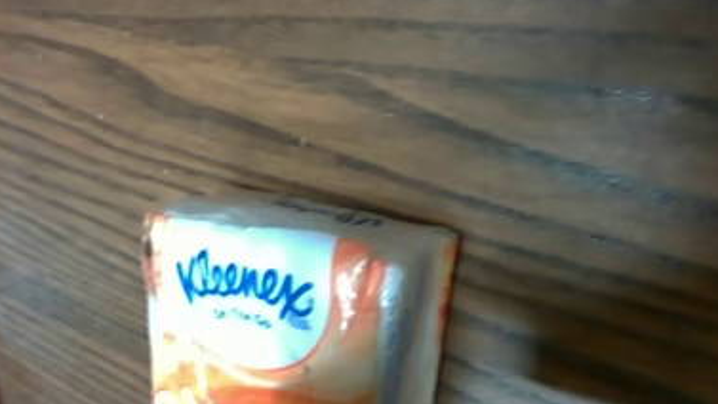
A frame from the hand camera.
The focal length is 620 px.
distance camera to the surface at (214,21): 12.8 cm
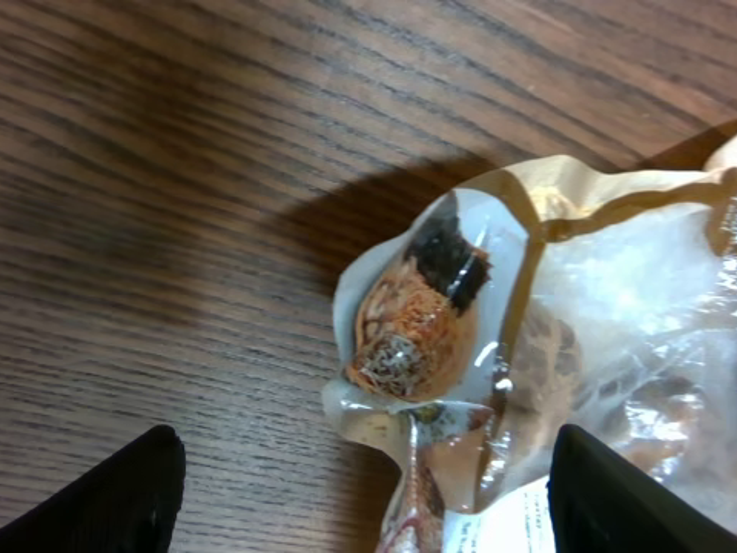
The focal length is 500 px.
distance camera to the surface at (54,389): 11.5 cm
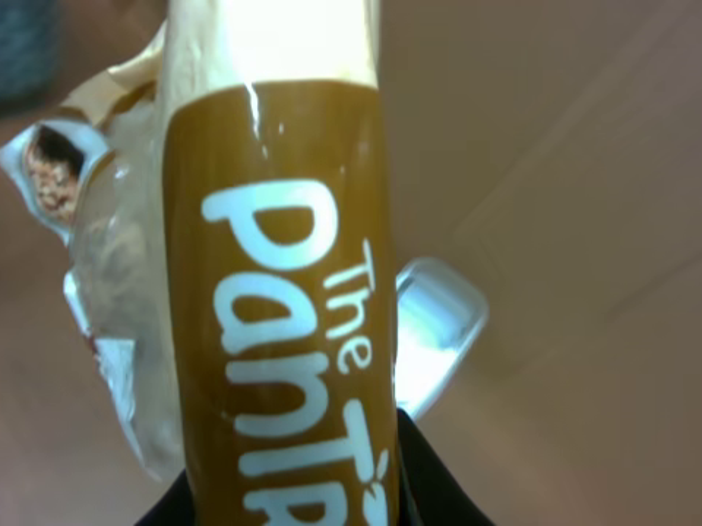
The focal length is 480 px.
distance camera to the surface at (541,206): 41.8 cm
